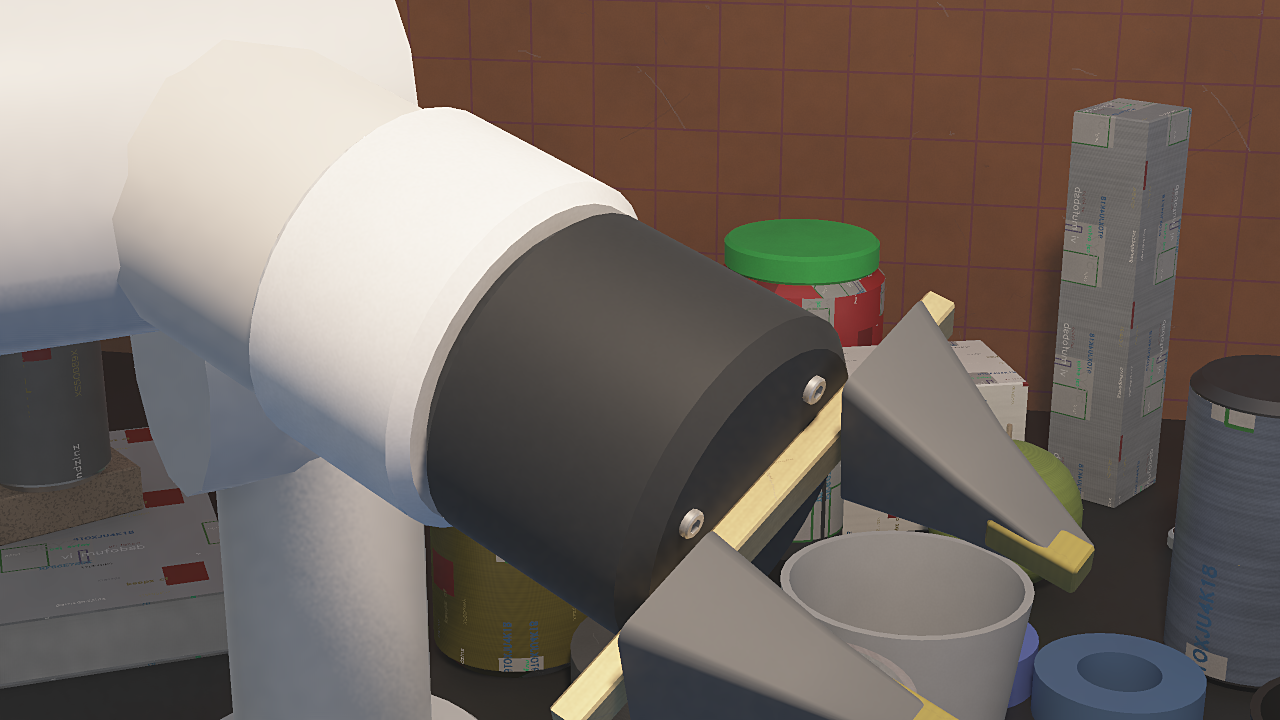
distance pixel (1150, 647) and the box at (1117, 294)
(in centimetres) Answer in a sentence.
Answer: From pixel (1150, 647) to the box at (1117, 294) it is 20.8 centimetres.
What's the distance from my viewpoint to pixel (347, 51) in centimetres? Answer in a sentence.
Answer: Pixel (347, 51) has a depth from the camera of 36.9 centimetres.
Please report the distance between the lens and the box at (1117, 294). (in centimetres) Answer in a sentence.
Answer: In camera coordinates, the box at (1117, 294) has a depth of 88.0 centimetres.
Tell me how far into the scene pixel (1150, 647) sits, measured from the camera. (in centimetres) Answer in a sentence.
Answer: In camera coordinates, pixel (1150, 647) has a depth of 73.2 centimetres.
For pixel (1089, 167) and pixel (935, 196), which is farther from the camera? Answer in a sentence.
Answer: Checking pixel (1089, 167) against pixel (935, 196), the farther from the camera turns out to be pixel (935, 196).
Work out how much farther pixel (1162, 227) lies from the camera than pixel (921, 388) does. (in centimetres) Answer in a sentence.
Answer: The distance from the camera to pixel (1162, 227) exceeds that to pixel (921, 388) by 56.9 centimetres.
